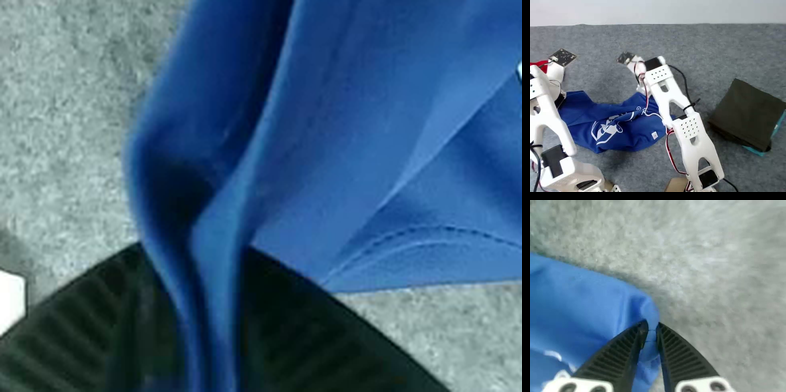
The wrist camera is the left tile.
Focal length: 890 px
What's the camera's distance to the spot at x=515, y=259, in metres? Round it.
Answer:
0.20
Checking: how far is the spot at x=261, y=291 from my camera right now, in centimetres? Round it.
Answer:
13
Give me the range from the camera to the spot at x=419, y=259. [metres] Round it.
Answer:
0.20
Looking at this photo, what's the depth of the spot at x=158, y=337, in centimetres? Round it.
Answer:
12
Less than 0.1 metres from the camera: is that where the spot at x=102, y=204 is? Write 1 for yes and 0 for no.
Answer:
0
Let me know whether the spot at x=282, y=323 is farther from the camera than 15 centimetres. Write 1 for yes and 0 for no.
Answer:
0
